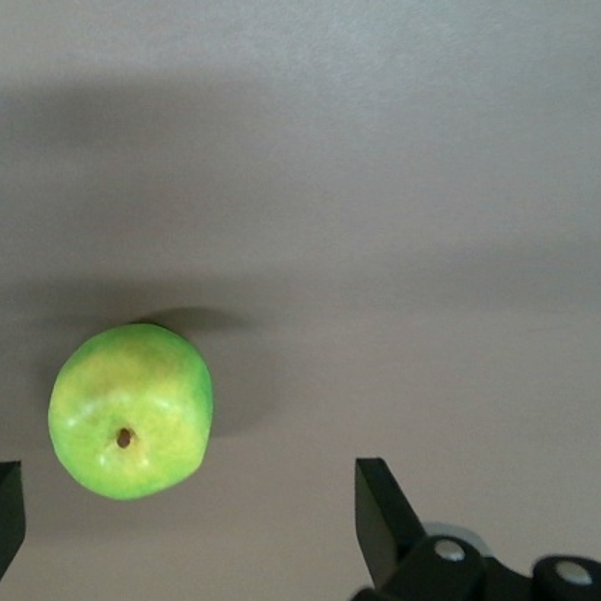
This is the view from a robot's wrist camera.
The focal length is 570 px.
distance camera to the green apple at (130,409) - 0.25 metres.
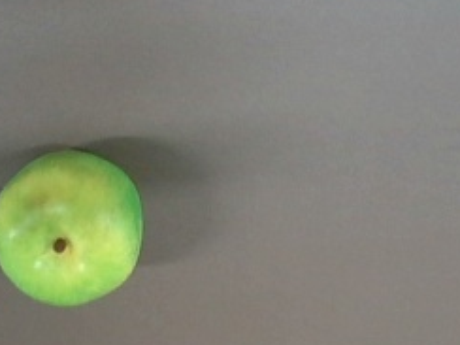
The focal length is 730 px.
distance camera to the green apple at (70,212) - 0.37 metres.
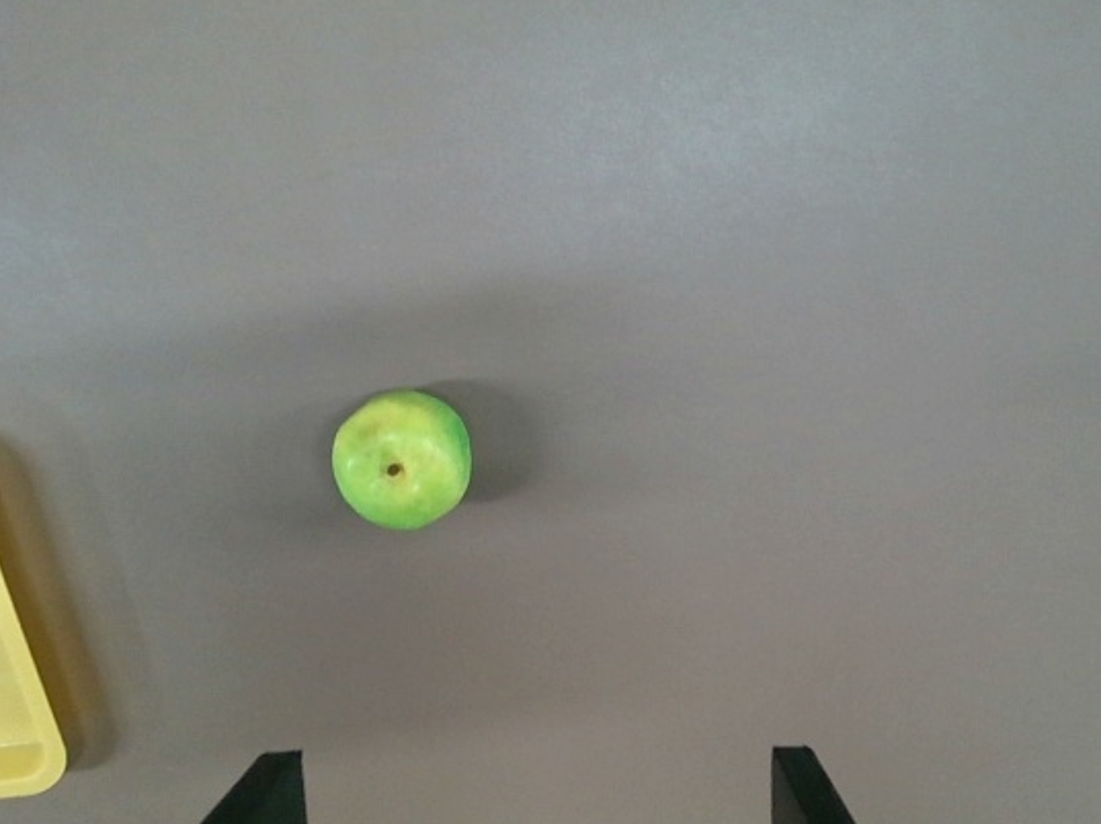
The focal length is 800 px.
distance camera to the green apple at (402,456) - 0.45 metres.
